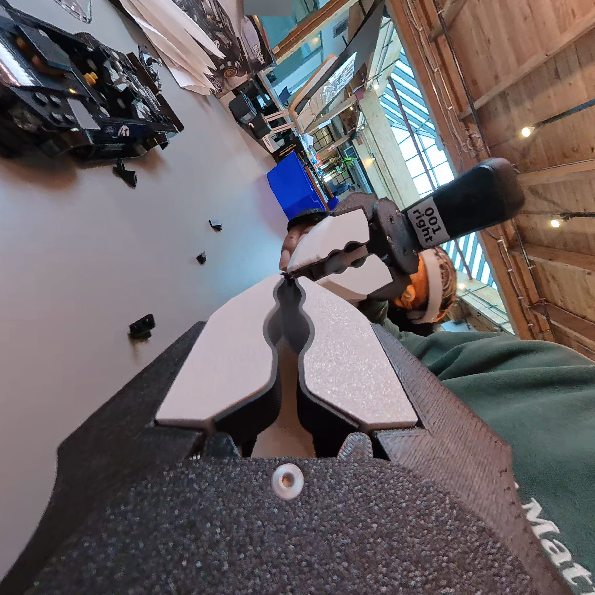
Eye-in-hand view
Q: How far into the scene is the spot at pixel x=160, y=27, counting from the camera? Answer in a sentence.
A: Looking through the camera, the spot at pixel x=160, y=27 is about 35.7 cm away.
Q: Find the distance between the spot at pixel x=273, y=478 and the camera. Answer in a sentence.
A: Along the camera's viewing axis, the spot at pixel x=273, y=478 is 5.0 cm out.
Q: The spot at pixel x=22, y=287 and the spot at pixel x=273, y=478: distance? Answer in a sentence.
A: The spot at pixel x=273, y=478 lies at a distance from the spot at pixel x=22, y=287 of about 12.6 cm.
Q: How far is the spot at pixel x=283, y=155 from where the picture was taken? Answer in a sentence.
A: Measured from the camera, the spot at pixel x=283, y=155 is 115.7 cm away.
Q: Verify: the spot at pixel x=22, y=287 has smaller depth from the camera than the spot at pixel x=332, y=11.
A: Yes
Q: Where along the depth axis is the spot at pixel x=528, y=384, counting from the camera? Answer in a sentence.
A: Looking through the camera, the spot at pixel x=528, y=384 is about 27.3 cm away.
Q: i need the depth for the spot at pixel x=91, y=114
Answer in a sentence.
A: The distance from the camera to the spot at pixel x=91, y=114 comes out to 14.9 cm.
Q: Give the 3D distance separating the spot at pixel x=283, y=155 and the spot at pixel x=160, y=27. Answer in a sentence.
A: The Euclidean distance from the spot at pixel x=283, y=155 to the spot at pixel x=160, y=27 measures 84.9 cm.
